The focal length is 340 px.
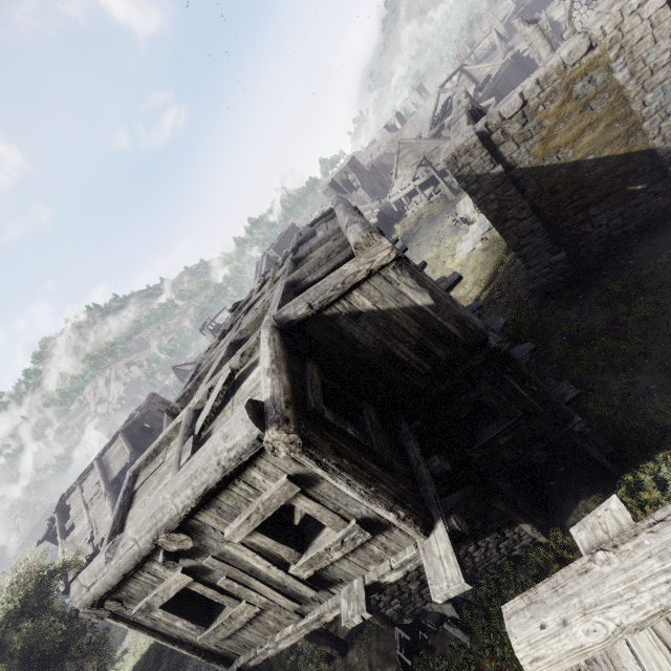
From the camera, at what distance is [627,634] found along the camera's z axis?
70.6 inches

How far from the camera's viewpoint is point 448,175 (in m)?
35.3

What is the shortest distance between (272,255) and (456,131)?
41979 mm

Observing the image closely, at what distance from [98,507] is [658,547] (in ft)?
96.5

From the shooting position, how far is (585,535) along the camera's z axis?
2.25 meters

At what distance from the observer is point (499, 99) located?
35.3 meters

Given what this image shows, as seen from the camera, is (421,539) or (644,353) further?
(644,353)

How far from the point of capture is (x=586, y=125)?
1036 cm

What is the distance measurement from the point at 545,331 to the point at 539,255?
3.04 metres

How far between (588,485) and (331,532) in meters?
7.11

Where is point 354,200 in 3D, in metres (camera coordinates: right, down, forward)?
(3.34, -23.22, 57.81)

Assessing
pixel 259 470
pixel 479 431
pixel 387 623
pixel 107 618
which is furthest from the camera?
pixel 387 623

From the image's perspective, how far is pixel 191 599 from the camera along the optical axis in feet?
18.0

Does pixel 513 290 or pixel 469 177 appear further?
pixel 513 290

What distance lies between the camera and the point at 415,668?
8.38m

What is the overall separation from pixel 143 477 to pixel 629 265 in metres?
16.1

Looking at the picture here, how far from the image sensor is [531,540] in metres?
8.02

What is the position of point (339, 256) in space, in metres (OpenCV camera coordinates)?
(0.08, -1.71, 7.25)

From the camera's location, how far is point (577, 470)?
28.2 ft

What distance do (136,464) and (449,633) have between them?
334 inches

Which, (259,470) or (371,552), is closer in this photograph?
(259,470)

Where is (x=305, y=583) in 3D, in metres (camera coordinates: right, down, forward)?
(-0.43, 3.61, 4.88)

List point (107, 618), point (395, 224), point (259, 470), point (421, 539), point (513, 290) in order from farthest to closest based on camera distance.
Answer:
1. point (395, 224)
2. point (513, 290)
3. point (107, 618)
4. point (421, 539)
5. point (259, 470)
